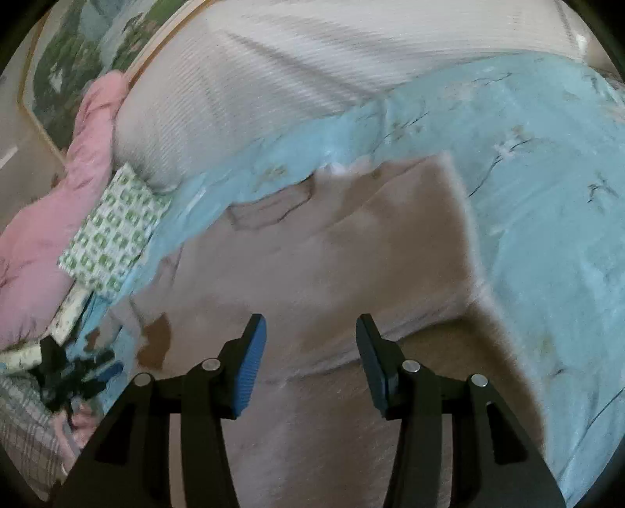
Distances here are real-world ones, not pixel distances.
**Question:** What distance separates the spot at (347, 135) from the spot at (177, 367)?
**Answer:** 0.441 metres

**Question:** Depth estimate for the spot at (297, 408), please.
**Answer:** 0.167 metres

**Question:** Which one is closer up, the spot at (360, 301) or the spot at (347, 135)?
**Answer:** the spot at (360, 301)

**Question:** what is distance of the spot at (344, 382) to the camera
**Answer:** 0.157 metres

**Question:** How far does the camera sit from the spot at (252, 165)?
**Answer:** 0.455 metres

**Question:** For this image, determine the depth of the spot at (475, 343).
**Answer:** 0.115 metres

